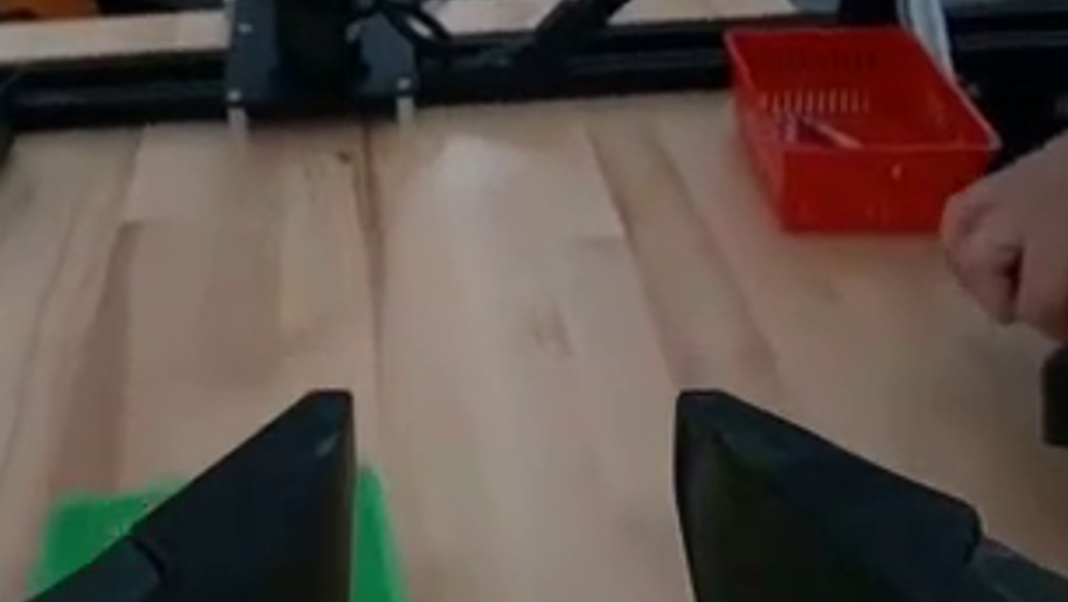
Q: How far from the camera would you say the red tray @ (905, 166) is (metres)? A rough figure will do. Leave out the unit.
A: 0.59
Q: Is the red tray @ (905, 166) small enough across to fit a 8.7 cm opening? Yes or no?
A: no
